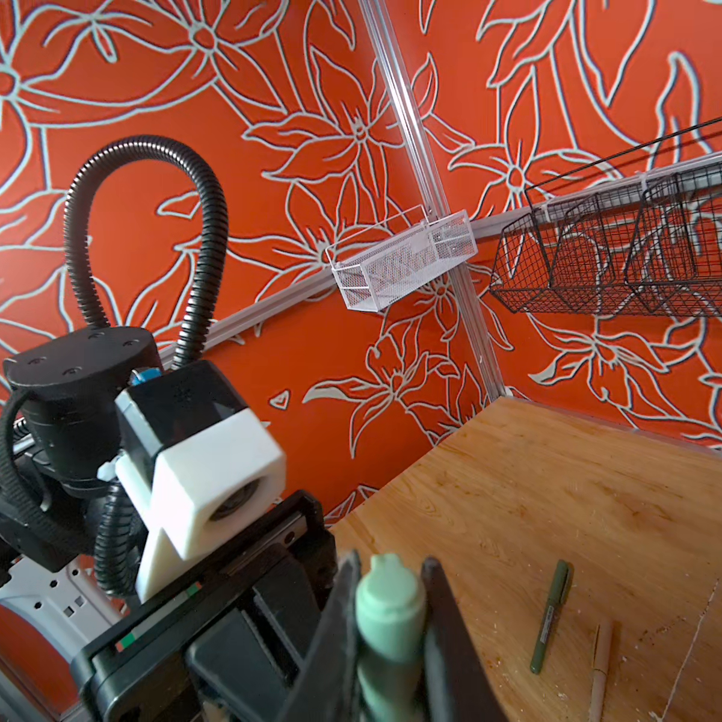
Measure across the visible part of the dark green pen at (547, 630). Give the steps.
True size ≈ 13.1 cm
Edges: (535, 673), (567, 562)
Apparent size = √((567 - 535)² + (673 - 562)²) = 116 px
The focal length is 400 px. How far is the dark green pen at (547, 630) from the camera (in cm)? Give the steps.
Distance = focal length · true size / apparent size = 400 · 13.1 / 116 = 45.2 cm
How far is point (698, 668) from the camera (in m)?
0.396
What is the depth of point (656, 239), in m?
0.567
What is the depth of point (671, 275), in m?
0.570
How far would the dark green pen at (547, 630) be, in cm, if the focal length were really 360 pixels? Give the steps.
Distance = focal length · true size / apparent size = 360 · 13.1 / 116 = 40.7 cm
